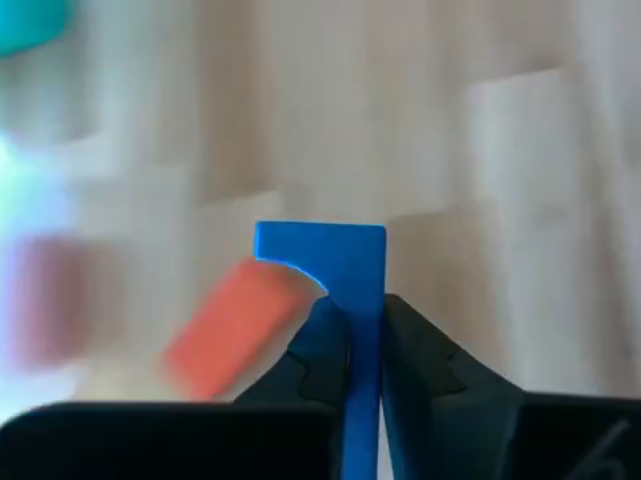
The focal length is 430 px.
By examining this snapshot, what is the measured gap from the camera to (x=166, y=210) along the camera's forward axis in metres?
0.20

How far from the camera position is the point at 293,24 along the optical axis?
0.644 feet

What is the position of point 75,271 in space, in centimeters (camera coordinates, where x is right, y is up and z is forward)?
(-12.1, -1.6, 21.2)

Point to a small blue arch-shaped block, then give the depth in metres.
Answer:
(330, 272), 0.096 metres

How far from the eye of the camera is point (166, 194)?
0.20 m

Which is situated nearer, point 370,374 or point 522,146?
point 370,374

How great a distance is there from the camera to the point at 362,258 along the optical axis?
9.7 centimetres

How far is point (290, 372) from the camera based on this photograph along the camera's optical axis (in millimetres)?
67

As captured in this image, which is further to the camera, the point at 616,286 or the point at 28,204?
the point at 28,204

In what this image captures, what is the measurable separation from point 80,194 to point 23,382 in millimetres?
98

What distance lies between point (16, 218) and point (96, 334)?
0.257 feet

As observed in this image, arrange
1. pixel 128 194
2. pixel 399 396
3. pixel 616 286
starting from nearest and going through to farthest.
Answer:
pixel 399 396 → pixel 616 286 → pixel 128 194

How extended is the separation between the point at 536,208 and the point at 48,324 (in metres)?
0.23

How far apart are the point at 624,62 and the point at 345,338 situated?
15.7 centimetres

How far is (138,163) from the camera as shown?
210 millimetres

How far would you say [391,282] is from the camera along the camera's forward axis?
0.17 metres

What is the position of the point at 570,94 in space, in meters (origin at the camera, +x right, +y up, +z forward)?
(0.095, 0.056, 0.163)

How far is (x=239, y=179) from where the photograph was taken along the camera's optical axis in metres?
0.20
